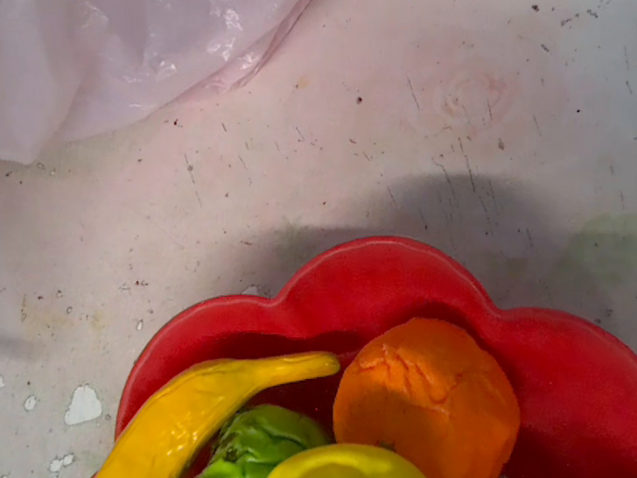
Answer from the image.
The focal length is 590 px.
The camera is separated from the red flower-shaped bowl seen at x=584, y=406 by 0.202 metres.
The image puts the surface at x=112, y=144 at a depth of 0.346 metres.
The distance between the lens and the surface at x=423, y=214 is 0.275 metres.
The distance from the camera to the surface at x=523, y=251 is 0.255 metres.
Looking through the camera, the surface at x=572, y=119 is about 0.257 metres away.
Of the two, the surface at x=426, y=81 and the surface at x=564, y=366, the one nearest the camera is the surface at x=564, y=366.
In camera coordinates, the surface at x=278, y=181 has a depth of 0.305 metres.
